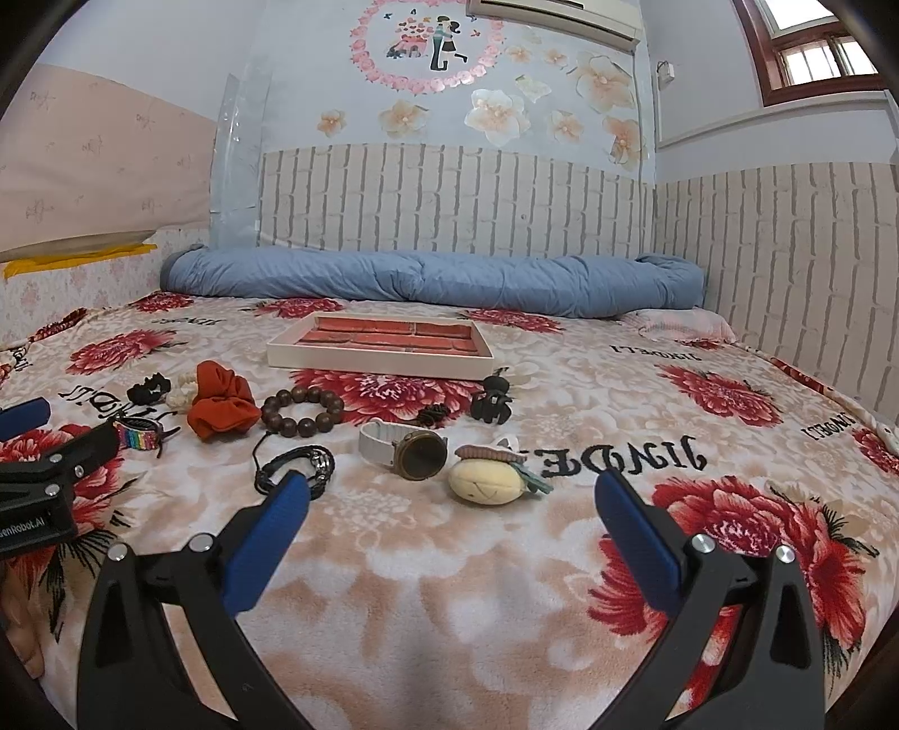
3D distance between the orange scrunchie at (223, 406) and the watch at (413, 452)	18.1 centimetres
width across the watch at (413, 452)	7.6 centimetres
the watch at (413, 452) camera distance	27.0 centimetres
